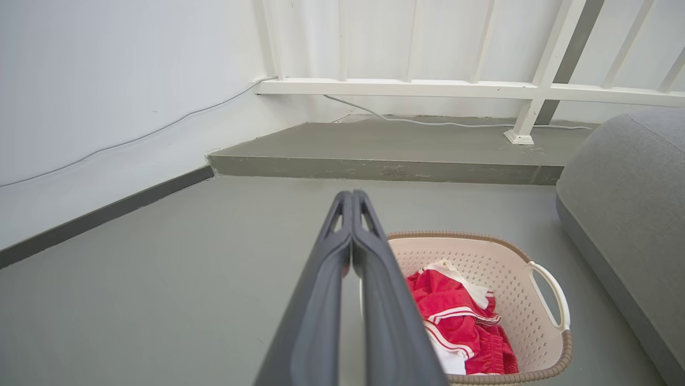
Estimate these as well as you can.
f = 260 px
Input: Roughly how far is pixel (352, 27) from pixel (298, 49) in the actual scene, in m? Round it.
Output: 0.22m
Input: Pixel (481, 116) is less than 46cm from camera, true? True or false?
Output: false
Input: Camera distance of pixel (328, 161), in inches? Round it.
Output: 32in
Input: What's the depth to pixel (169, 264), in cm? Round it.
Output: 61cm
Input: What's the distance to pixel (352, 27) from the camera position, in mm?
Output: 905mm
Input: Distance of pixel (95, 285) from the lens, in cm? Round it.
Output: 56cm
